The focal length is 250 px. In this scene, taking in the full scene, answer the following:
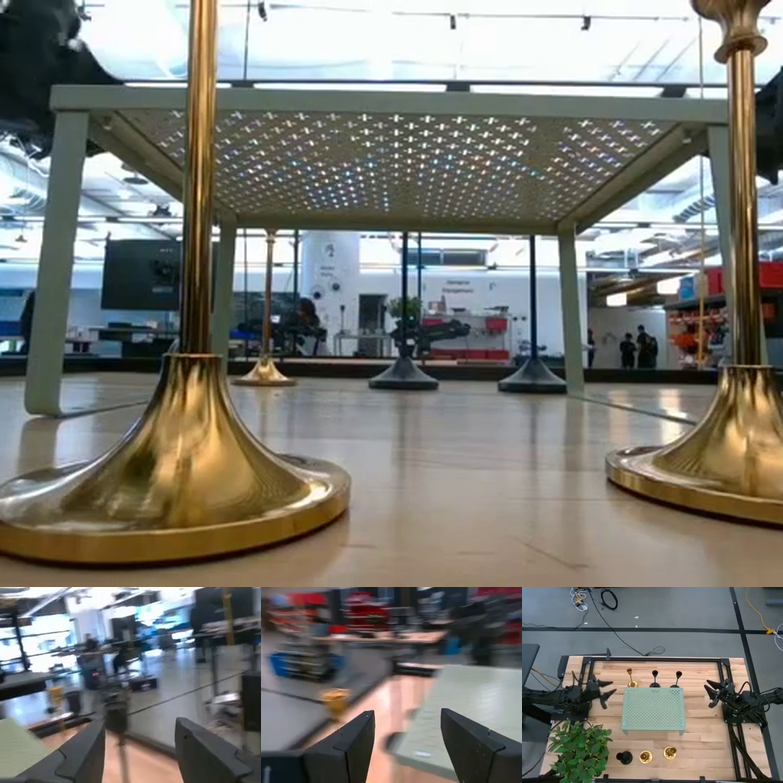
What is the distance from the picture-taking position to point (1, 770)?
0.866 feet

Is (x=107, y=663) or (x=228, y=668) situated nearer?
(x=228, y=668)

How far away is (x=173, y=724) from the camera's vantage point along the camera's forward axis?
299.3 cm

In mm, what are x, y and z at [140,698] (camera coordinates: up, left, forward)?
(-234, -177, 4220)

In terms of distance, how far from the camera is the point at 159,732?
2.803 meters

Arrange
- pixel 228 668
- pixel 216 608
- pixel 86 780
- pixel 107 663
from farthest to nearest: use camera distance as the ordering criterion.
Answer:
1. pixel 107 663
2. pixel 228 668
3. pixel 216 608
4. pixel 86 780

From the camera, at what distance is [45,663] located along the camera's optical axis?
5.061m

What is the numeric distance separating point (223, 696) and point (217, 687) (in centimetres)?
32.0

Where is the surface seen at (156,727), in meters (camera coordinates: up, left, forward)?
(-0.510, -0.315, 2.961)

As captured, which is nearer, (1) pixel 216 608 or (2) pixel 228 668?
(1) pixel 216 608

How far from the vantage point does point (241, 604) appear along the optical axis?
8.190ft

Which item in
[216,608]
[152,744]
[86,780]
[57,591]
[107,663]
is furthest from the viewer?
[107,663]

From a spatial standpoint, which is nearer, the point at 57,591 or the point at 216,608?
the point at 216,608

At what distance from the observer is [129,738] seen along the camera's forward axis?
2.142ft

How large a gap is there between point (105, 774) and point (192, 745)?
1.499 ft

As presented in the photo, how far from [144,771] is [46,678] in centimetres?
72.5

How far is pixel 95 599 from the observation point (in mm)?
5041

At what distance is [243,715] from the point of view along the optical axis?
241.0 centimetres

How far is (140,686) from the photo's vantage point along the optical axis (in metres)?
4.745

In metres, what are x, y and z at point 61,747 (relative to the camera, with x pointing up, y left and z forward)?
(-0.019, 0.021, 0.073)

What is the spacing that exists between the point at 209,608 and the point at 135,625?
7.962ft

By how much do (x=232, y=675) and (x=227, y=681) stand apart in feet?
0.381

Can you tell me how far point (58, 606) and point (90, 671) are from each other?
1488 millimetres
